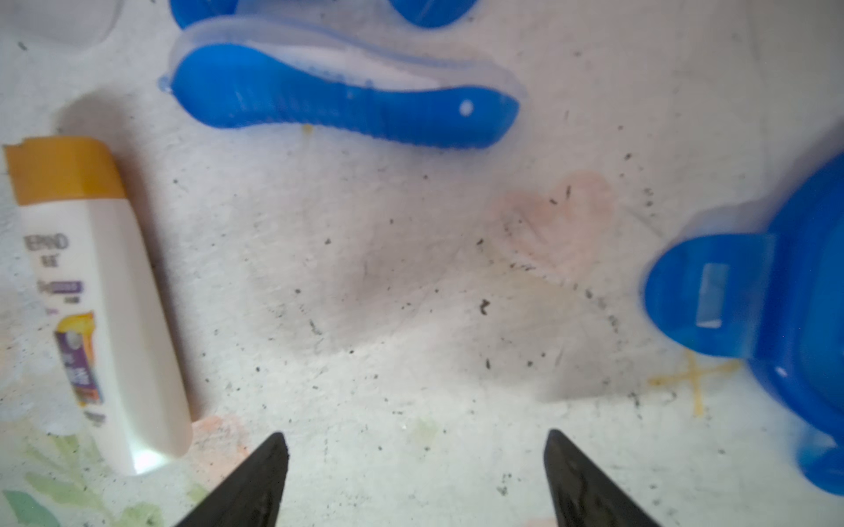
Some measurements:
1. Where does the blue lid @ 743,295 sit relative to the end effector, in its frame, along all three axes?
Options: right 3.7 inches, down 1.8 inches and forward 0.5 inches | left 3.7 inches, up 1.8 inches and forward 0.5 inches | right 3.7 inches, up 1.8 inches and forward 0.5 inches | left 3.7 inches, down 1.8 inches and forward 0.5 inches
right 3.7 inches, up 1.8 inches and forward 0.5 inches
